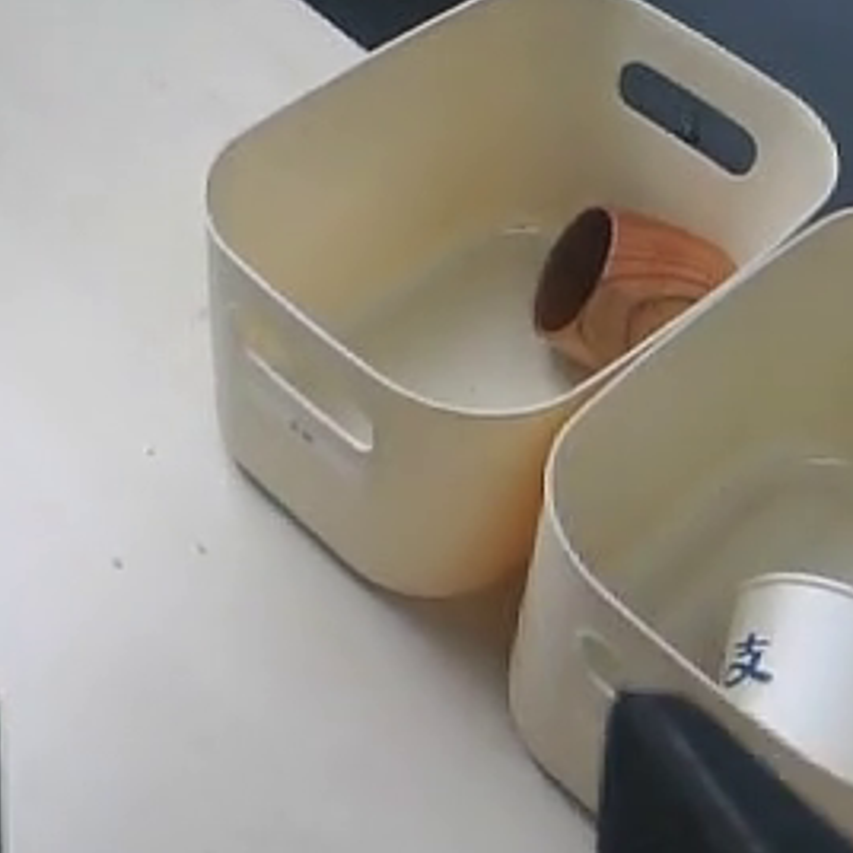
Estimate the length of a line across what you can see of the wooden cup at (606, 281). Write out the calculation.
Real size ≈ 7.7 cm
Edge pixels: (542, 332), (678, 227)
Apparent size = √((678 − 542)² + (332 − 227)²) = 172 px
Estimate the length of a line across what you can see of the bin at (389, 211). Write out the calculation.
Real size ≈ 27.3 cm
Edge pixels: (266, 487), (658, 14)
Apparent size = √((658 − 266)² + (487 − 14)²) = 614 px
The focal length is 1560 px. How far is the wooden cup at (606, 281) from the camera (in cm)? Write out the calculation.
Depth = focal length × real size ÷ apparent size = 1560 × 7.7 ÷ 172 = 69.8 cm
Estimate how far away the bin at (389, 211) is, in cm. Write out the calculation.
Depth = focal length × real size ÷ apparent size = 1560 × 27.3 ÷ 614 = 69.4 cm
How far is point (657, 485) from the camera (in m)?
0.645
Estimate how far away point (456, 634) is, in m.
0.648
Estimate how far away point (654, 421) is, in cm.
60.1
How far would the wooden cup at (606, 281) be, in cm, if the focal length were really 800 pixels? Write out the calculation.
Depth = focal length × real size ÷ apparent size = 800 × 7.7 ÷ 172 = 35.8 cm
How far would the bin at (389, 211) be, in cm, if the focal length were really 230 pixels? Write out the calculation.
Depth = focal length × real size ÷ apparent size = 230 × 27.3 ÷ 614 = 10.2 cm
